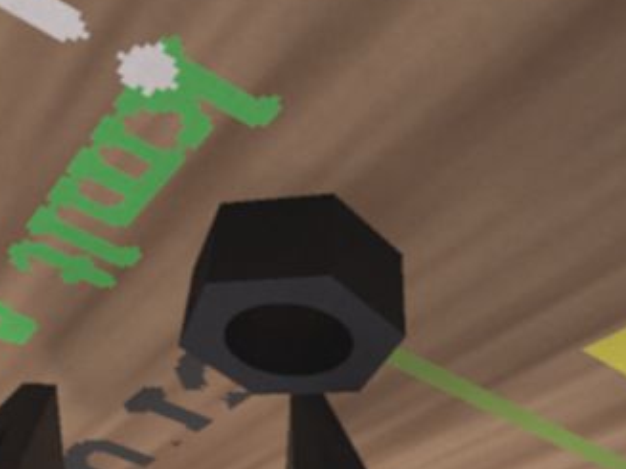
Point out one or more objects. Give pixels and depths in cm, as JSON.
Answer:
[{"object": "nut", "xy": [295, 268], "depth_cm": 6.8}]

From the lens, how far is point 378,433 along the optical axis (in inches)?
4.28

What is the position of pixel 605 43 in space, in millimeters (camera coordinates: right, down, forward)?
(22, -15, 60)

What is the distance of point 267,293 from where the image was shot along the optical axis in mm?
69

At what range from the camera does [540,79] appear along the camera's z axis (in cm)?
6.3

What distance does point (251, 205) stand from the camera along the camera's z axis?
74 mm

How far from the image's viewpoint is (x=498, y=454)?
11.1 cm

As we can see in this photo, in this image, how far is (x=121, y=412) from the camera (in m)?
0.109

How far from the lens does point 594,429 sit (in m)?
0.104

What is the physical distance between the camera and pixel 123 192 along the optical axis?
0.246ft
